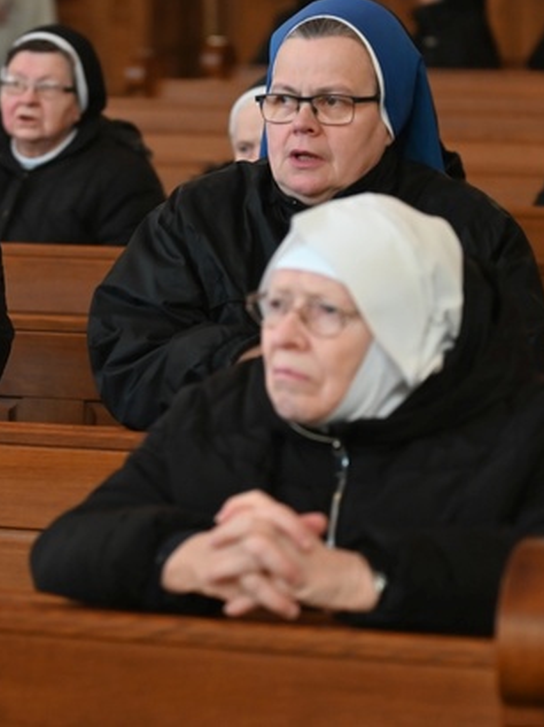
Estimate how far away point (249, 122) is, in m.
8.549
